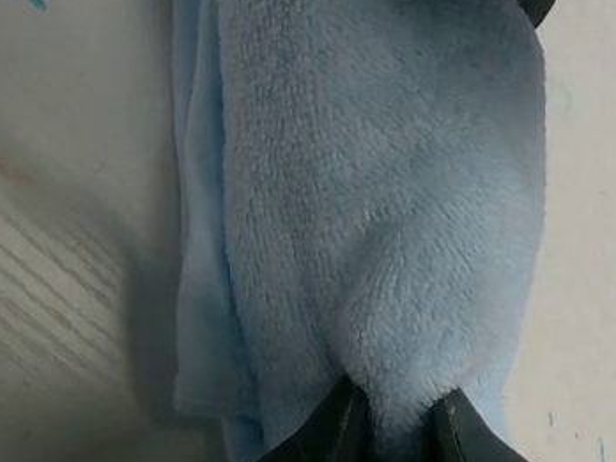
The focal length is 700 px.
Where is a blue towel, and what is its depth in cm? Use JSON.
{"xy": [361, 77], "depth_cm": 13.4}
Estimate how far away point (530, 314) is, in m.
0.256
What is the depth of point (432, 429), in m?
0.124
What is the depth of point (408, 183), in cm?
13.4
